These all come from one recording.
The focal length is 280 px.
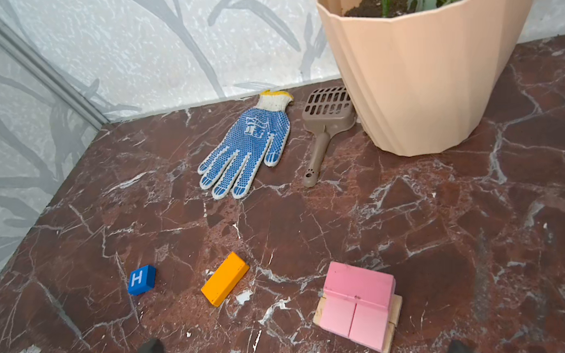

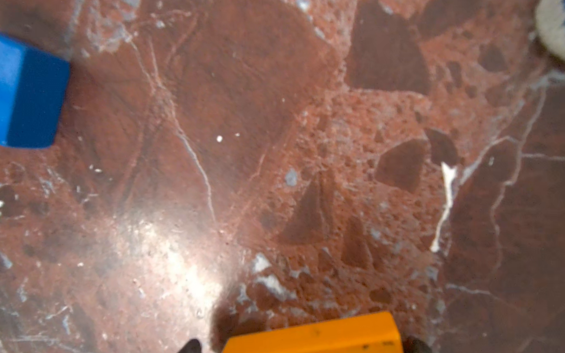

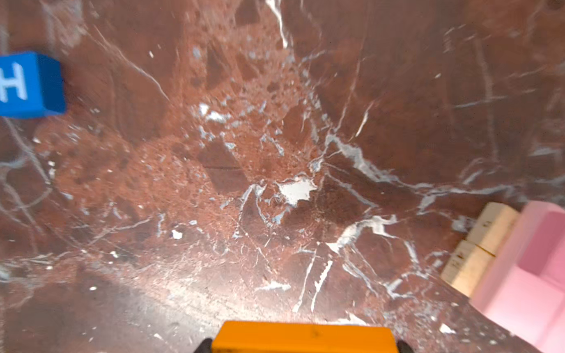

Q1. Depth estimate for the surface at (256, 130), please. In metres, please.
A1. Around 0.167 m.

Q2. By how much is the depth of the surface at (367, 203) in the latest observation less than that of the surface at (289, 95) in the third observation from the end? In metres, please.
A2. 0.347 m.

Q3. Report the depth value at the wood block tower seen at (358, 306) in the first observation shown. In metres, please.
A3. Around 0.248 m.

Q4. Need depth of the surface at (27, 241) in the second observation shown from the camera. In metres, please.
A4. Around 0.111 m.

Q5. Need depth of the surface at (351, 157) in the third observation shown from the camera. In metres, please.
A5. Around 0.161 m.

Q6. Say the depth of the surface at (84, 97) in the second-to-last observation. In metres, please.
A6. Around 0.103 m.

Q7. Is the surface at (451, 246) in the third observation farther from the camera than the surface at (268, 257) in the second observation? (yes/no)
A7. Yes.

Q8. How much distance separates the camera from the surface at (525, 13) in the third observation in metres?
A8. Around 0.148 m.

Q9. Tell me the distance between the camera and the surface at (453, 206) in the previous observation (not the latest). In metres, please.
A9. Around 0.085 m.

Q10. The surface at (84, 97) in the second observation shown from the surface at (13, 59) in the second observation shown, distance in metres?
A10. Around 0.018 m.

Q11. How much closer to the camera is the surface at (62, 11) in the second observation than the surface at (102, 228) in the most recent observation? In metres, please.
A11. 0.078 m.

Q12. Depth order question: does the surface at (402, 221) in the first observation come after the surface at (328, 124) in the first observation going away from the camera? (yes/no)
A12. No.

